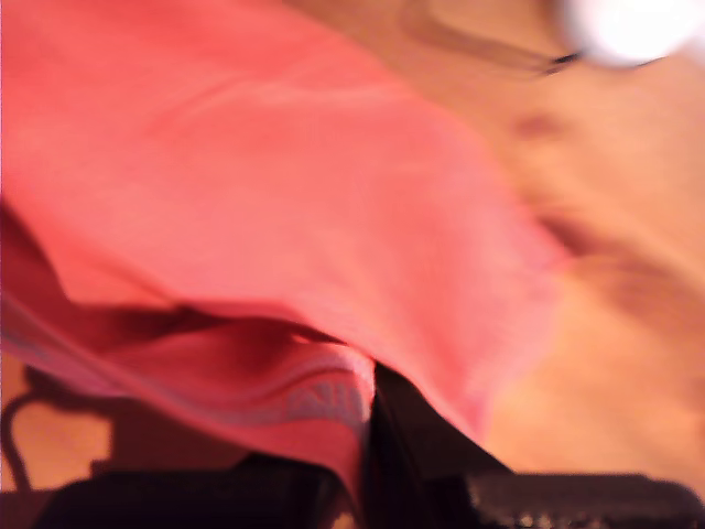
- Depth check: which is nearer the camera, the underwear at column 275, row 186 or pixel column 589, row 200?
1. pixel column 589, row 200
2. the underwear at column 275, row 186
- 2
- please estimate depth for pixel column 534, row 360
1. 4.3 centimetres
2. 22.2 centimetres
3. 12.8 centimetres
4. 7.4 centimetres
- 2
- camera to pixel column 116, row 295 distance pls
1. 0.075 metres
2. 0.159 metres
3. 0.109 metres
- 2
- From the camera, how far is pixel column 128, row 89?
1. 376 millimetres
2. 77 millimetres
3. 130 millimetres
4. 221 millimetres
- 4
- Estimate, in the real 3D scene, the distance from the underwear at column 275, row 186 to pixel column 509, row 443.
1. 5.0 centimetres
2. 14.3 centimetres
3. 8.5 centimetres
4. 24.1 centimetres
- 2
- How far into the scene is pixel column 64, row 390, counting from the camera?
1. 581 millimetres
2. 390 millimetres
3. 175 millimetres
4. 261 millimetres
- 3
